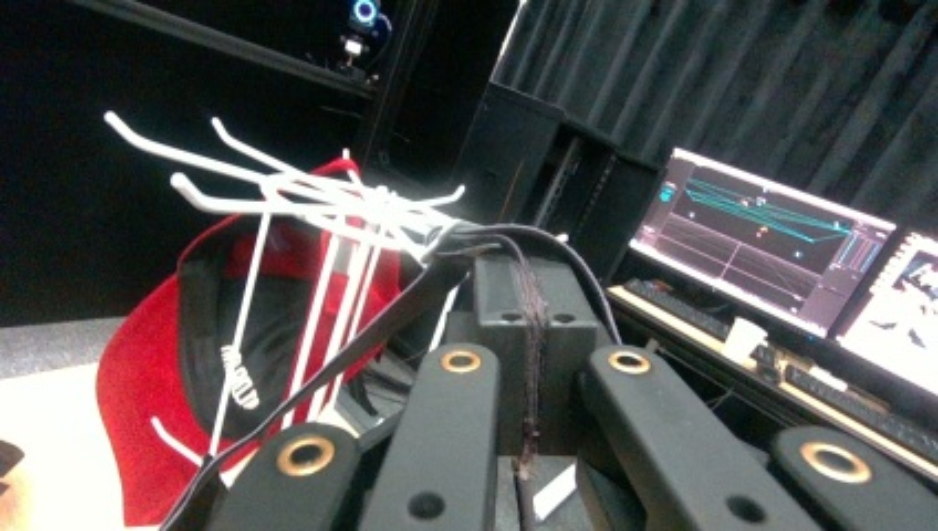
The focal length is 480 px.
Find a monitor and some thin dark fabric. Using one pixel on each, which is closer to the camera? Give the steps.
Monitor: pixel (773, 244), depth ≈ 136.2 cm
Thin dark fabric: pixel (779, 85), depth ≈ 169.8 cm
Depths: 136.2 < 169.8
Closer: monitor
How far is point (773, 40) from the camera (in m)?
1.707
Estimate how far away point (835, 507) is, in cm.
4.9
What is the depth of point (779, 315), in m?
1.353
